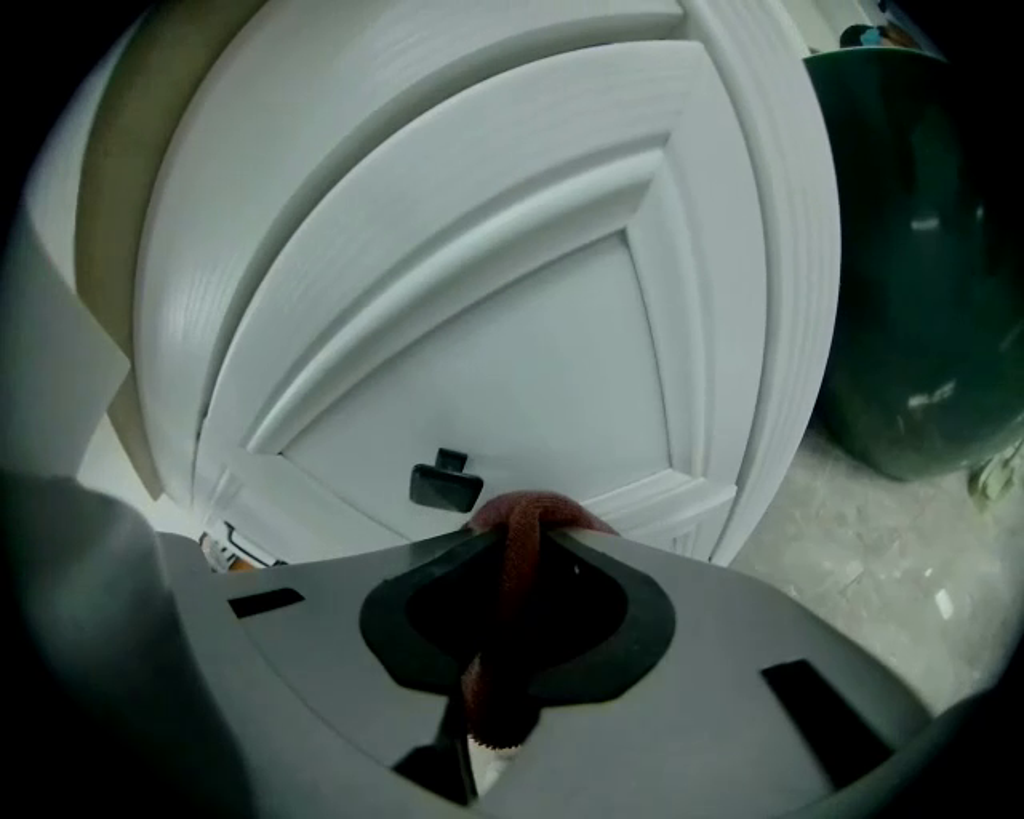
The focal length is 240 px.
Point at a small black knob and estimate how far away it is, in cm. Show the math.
Position in the image: (444, 480)
Edge pixels: (411, 472), (482, 486)
Apparent span = √((482 - 411)² + (486 - 472)²) = 72 px
Real span ≈ 3.3 cm
Distance = focal length · real span / apparent span = 240 · 3.3 / 72 = 11.0 cm
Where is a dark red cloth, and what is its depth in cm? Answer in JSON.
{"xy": [509, 616], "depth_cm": 8.2}
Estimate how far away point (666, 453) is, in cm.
10.6
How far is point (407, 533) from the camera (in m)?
0.143
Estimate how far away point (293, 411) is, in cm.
8.2
